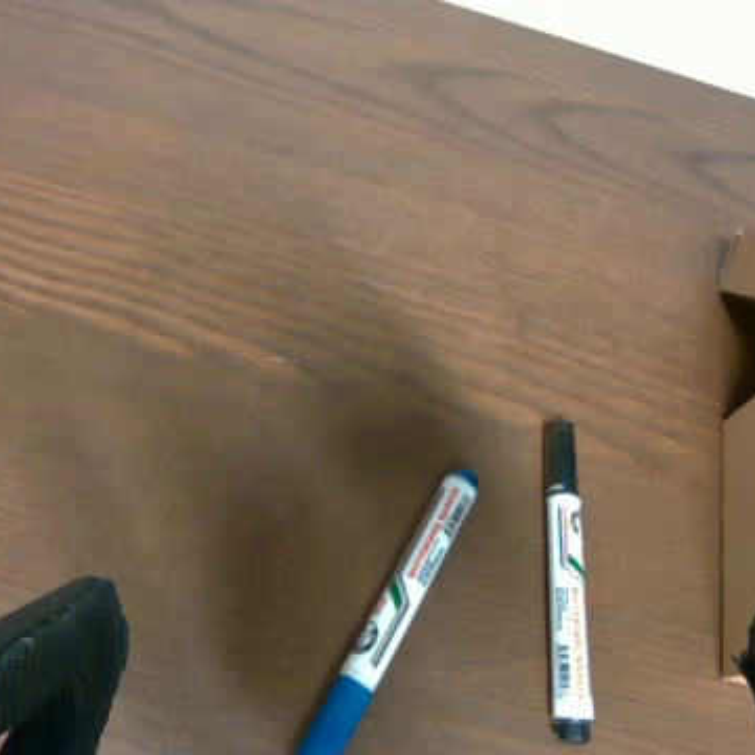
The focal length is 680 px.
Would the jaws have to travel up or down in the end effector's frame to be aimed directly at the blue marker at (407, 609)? down
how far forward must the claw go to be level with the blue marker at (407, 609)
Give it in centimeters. approx. 13.2 centimeters
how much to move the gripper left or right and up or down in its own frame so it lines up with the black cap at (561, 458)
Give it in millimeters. right by 61 millimeters, down by 103 millimeters
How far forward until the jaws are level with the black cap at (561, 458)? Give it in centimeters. approx. 20.2 centimeters
